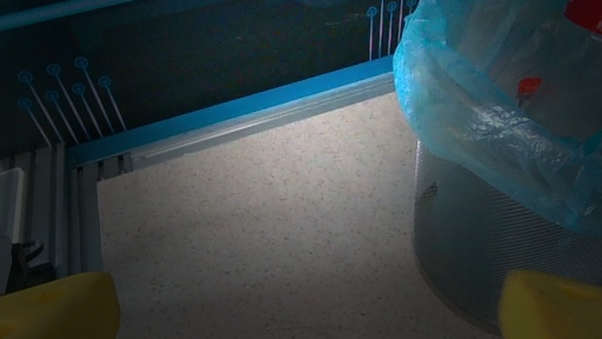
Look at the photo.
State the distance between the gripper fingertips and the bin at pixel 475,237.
~32.5cm

